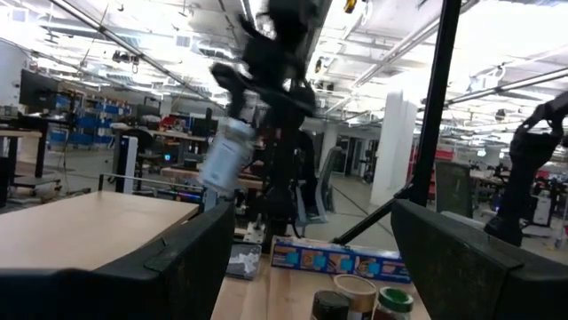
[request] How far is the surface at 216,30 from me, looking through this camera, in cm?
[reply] About 453.8 cm
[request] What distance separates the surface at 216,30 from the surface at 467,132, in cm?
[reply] About 443.5 cm
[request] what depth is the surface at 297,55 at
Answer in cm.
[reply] About 45.4 cm
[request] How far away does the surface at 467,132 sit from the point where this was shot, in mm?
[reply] About 4785 mm
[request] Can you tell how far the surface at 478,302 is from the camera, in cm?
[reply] About 6.4 cm
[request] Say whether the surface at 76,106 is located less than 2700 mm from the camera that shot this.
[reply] No
